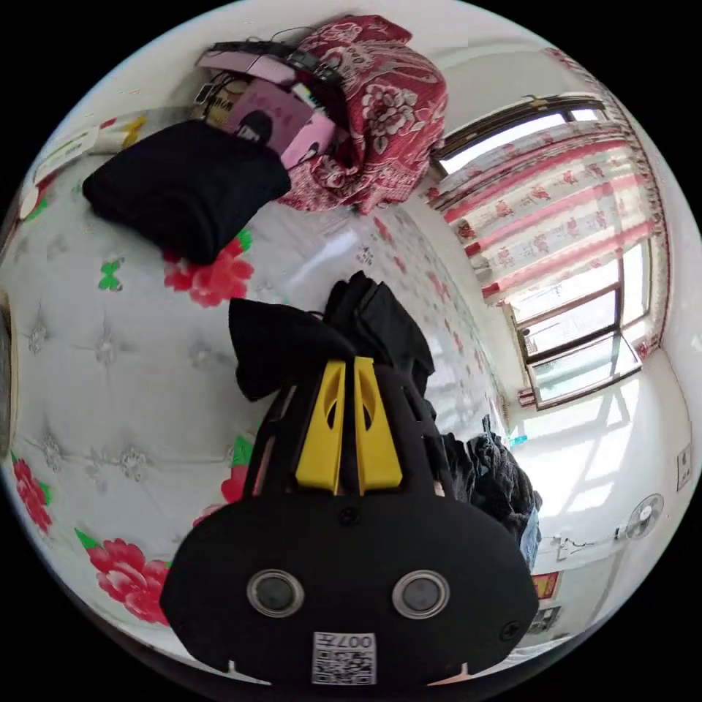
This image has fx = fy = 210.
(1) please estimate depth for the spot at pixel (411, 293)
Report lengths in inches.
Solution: 32.3 inches
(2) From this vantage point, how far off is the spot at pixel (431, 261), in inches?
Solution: 54.5 inches
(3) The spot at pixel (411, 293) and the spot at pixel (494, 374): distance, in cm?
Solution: 211.4 centimetres
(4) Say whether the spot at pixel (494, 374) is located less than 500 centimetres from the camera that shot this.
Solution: yes
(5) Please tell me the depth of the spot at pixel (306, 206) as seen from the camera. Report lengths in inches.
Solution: 17.9 inches
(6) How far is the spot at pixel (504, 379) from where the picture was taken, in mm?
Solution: 2193 millimetres
